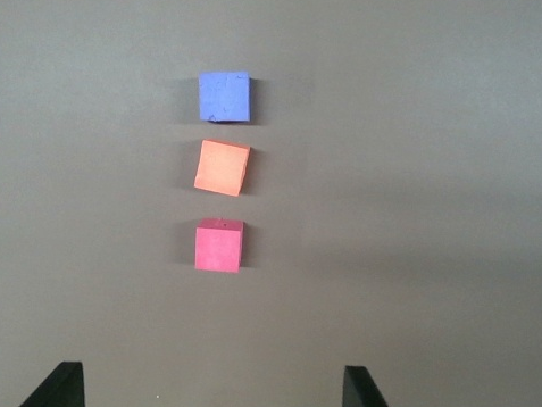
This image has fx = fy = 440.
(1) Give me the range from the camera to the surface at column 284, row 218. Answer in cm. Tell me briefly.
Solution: Estimated at 64.2 cm.
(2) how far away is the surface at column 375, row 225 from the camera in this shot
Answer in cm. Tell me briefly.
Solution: 64.5 cm or so.
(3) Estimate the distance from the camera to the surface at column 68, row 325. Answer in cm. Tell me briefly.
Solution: Approximately 66.8 cm.
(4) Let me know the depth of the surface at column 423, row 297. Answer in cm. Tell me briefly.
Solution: Maybe 66.3 cm.
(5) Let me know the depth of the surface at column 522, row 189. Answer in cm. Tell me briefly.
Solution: It's roughly 63.8 cm from the lens.
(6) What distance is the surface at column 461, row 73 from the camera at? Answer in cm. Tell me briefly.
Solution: Its depth is about 61.0 cm.
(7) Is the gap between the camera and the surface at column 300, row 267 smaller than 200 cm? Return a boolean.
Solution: true
